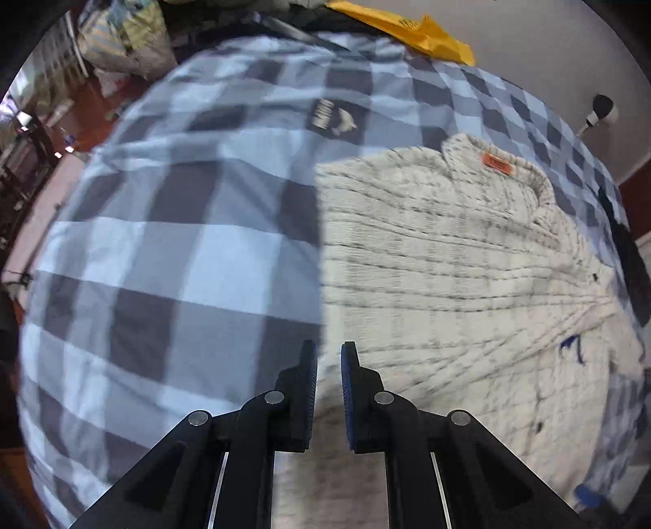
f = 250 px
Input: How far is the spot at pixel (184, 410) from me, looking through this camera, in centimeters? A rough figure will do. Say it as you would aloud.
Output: fifteen centimetres
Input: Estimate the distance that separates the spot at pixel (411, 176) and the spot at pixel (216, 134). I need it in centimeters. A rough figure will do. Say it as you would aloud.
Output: twenty-two centimetres
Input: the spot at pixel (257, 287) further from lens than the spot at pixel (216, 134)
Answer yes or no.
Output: no
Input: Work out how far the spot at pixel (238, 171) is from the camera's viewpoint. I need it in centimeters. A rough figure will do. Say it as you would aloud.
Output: twenty-one centimetres
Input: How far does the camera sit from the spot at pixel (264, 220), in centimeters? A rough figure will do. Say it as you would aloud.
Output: twenty-one centimetres
